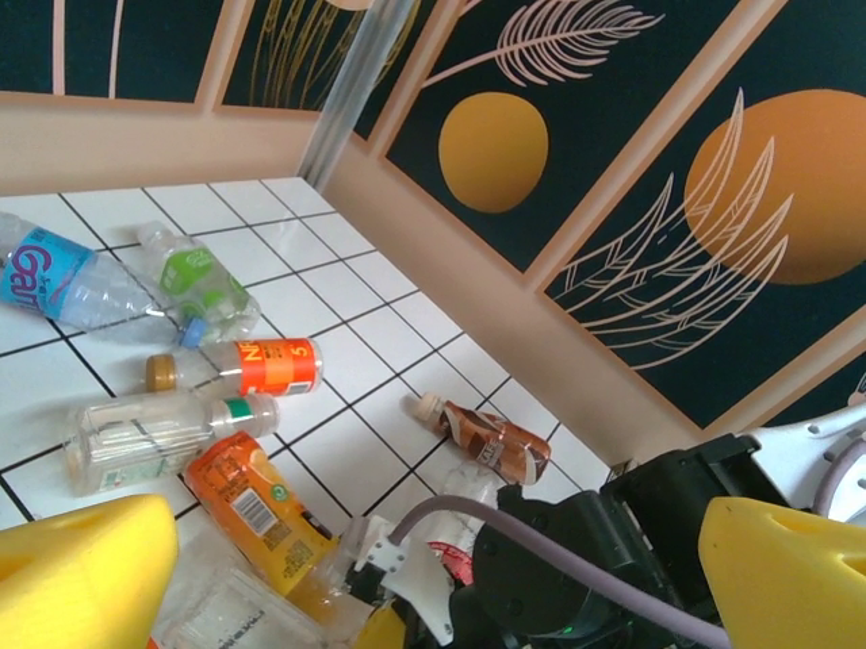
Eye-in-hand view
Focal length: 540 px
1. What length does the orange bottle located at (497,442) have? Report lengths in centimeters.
16.5
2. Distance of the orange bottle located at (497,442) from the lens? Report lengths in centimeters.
61.5
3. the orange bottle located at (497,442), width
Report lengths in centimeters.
5.5
